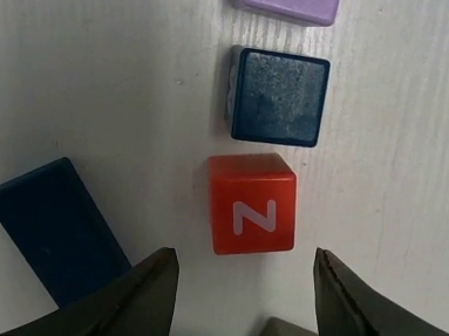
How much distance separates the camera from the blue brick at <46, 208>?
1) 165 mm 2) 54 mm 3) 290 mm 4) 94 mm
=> 1)
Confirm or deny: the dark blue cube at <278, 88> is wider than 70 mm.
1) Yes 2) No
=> 2)
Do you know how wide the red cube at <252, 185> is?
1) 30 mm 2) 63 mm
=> 1)
